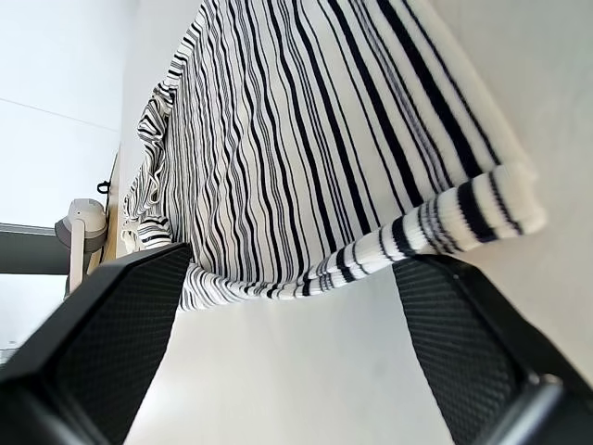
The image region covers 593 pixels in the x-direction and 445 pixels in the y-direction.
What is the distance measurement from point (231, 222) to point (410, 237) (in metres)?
0.12

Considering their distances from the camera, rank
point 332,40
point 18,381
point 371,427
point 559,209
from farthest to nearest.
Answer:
point 332,40 > point 371,427 > point 559,209 > point 18,381

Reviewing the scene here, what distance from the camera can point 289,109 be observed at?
0.471 feet

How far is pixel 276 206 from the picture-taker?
0.14 metres

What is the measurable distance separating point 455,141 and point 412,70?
0.03m

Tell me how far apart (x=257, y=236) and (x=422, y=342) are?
0.328 feet

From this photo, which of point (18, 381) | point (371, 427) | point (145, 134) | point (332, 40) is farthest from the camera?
point (145, 134)

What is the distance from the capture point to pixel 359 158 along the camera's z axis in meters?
0.11

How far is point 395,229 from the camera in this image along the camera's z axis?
86 mm

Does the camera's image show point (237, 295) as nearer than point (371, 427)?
No

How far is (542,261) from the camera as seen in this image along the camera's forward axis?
62 millimetres

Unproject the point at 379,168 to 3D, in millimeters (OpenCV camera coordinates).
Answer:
(28, -25, 101)

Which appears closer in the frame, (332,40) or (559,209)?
(559,209)

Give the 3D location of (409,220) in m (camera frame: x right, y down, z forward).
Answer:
(0.033, -0.005, 0.084)

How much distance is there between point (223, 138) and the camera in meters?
0.20

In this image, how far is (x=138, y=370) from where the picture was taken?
0.07 meters

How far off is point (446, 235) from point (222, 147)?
0.570ft

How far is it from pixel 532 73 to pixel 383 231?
53 millimetres

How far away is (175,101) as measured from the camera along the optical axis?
0.31 metres

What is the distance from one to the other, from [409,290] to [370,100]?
73 mm

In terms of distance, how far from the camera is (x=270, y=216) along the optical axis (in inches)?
5.72

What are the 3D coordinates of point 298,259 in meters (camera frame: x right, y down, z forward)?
(-0.001, 0.009, 0.125)

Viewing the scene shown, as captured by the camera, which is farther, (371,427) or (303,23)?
(303,23)
